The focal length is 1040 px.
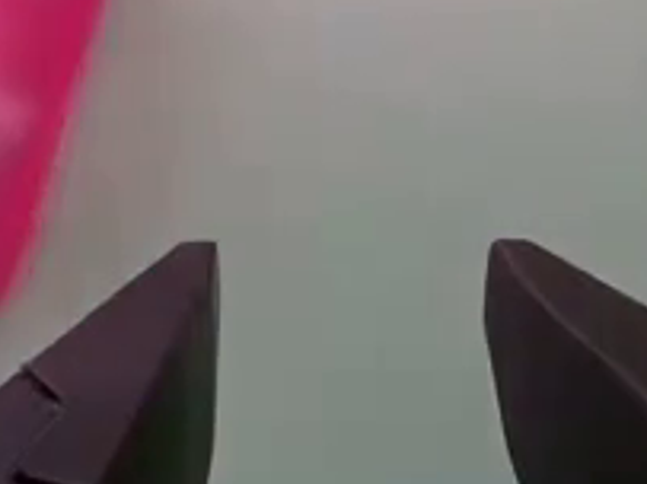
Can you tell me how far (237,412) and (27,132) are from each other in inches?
5.29

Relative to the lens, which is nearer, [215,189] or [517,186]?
[517,186]

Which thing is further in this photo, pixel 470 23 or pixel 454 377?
pixel 470 23

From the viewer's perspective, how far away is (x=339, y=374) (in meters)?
0.244

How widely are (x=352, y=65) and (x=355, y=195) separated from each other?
4.2cm

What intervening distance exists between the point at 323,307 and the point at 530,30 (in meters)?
0.085

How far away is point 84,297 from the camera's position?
0.305 m

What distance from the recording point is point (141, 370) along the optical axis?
0.247 feet

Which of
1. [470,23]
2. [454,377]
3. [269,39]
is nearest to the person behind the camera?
[454,377]

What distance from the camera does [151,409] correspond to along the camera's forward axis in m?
0.071

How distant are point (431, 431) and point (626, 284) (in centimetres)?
5.1

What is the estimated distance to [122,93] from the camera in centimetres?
33.7

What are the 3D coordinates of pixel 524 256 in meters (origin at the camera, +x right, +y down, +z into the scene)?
(0.019, 0.001, 0.103)

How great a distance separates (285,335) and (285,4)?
0.108m

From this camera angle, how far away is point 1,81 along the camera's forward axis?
32.7 centimetres

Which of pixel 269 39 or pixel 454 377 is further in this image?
pixel 269 39

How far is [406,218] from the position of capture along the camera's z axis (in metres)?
0.252

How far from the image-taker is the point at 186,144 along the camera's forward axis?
30.9 centimetres

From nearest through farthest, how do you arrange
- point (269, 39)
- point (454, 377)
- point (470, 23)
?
point (454, 377) < point (470, 23) < point (269, 39)

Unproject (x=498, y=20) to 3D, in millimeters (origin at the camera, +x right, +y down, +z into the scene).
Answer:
(44, -56, 261)

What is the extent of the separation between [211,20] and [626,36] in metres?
0.141

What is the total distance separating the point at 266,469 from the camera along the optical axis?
0.245m

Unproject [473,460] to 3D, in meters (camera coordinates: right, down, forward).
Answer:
(0.030, 0.043, 0.217)
